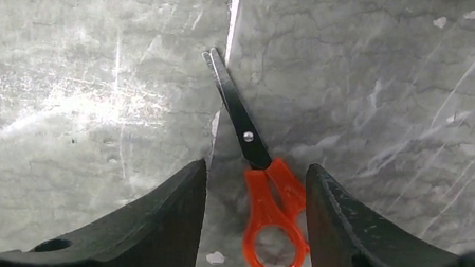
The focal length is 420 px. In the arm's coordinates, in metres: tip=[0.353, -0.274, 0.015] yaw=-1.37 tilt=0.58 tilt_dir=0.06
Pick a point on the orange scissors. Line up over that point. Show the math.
Orange scissors: at (266, 171)
Spot straight below the gripper: (253, 167)
Offset right in the picture ≈ 0.005 m
Offset up in the picture ≈ -0.002 m
Picture right, in the arm's axes = (cos(yaw), sin(yaw)) = (cos(-1.37), sin(-1.37)) = (0.199, -0.980)
Picture up, in the arm's axes = (-sin(yaw), cos(yaw)) = (0.980, 0.199)
Move = offset right × picture right + offset up × picture up = 0.005 × (0.199, -0.980) + (-0.002) × (0.980, 0.199) = (-0.001, -0.005) m
Goal = tip + move = (0.353, -0.274) + (-0.001, -0.005) = (0.352, -0.279) m
Distance to move = √((-0.001)² + (-0.005)²) = 0.005 m
Lined up to begin with (within 0.02 m)? 0.005 < 0.02, so yes
